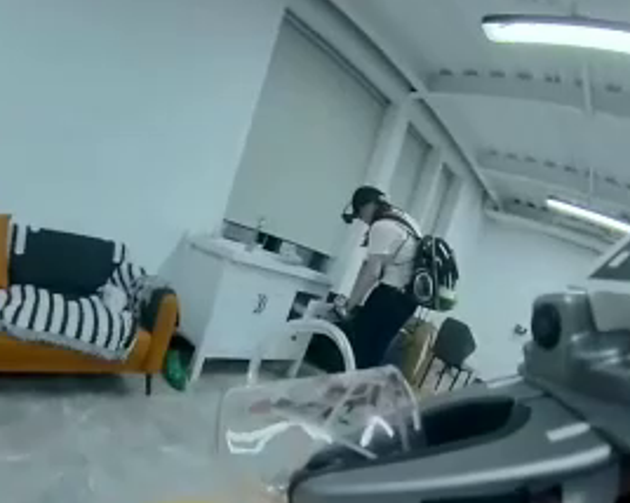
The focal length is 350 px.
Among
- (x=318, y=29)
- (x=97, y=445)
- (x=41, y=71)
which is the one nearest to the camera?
(x=97, y=445)

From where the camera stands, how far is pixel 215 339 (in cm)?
180.3

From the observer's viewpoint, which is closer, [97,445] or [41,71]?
[97,445]

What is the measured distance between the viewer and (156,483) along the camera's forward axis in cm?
91.5

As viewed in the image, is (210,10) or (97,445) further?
(210,10)

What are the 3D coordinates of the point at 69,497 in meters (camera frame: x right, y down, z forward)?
(-0.656, 0.690, 0.680)

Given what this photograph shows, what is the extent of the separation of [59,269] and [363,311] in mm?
1624

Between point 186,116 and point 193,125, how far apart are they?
0.07m

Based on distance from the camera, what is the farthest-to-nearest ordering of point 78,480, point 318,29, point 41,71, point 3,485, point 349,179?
point 349,179, point 318,29, point 41,71, point 78,480, point 3,485

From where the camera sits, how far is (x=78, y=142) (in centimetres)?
146.9

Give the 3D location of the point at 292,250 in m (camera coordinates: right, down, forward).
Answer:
(-0.168, -0.011, 2.840)

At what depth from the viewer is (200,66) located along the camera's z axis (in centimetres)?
187.6

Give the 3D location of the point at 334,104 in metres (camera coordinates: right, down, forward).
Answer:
(0.185, -1.113, 2.829)

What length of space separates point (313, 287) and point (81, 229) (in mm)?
1411

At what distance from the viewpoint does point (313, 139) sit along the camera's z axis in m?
2.73

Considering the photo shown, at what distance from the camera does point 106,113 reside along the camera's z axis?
1549 mm

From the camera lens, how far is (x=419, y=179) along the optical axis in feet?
12.98

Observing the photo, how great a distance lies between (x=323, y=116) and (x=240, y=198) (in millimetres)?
940

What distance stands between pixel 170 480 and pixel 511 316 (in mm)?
4610

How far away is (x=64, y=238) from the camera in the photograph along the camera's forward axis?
1.45 m

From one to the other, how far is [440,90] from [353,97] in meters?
0.75

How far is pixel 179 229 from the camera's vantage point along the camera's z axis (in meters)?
1.96

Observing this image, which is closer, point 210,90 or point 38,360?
point 38,360
